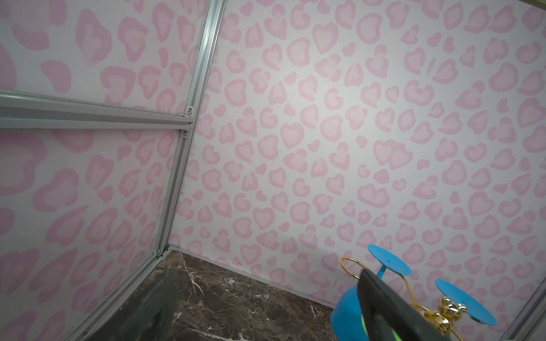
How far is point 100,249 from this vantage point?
405 mm

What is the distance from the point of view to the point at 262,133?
583 millimetres

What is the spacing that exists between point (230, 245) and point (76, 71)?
0.56 metres

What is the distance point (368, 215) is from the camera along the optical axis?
609mm

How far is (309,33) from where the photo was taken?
530 mm

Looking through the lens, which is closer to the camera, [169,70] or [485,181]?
[169,70]

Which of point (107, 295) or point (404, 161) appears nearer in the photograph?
point (107, 295)

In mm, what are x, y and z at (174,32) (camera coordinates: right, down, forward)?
(-197, -281, 414)

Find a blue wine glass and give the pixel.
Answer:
(344, 314)

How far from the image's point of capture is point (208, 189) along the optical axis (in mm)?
623

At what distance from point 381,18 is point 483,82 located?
330 mm

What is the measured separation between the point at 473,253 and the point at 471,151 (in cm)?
30.7

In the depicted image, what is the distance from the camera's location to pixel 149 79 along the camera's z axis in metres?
0.39

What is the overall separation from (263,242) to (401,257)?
45.6 cm

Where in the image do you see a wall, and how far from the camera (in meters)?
(325,132), 0.575 meters

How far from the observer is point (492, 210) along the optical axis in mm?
580

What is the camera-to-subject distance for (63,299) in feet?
1.16

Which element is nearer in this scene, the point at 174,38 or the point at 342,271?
the point at 174,38

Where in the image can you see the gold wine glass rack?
[443, 313]

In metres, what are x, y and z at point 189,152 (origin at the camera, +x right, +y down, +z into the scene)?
(-0.238, -0.053, 0.595)
